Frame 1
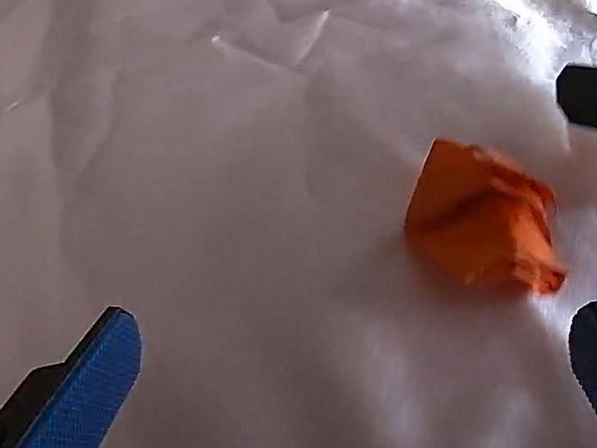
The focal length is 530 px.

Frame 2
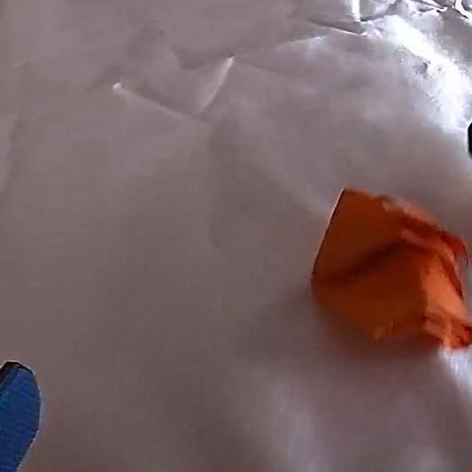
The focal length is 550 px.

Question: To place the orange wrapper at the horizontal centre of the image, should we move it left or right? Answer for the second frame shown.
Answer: left

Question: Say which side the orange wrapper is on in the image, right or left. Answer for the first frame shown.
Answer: right

